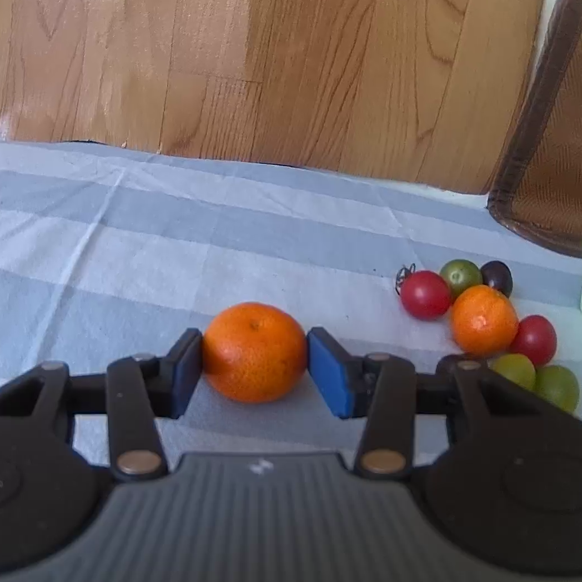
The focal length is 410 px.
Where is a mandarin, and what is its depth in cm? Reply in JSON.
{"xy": [254, 352], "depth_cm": 13.3}
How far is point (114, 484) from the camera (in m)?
0.055
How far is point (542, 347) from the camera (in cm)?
17.9
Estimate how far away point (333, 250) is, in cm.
26.5
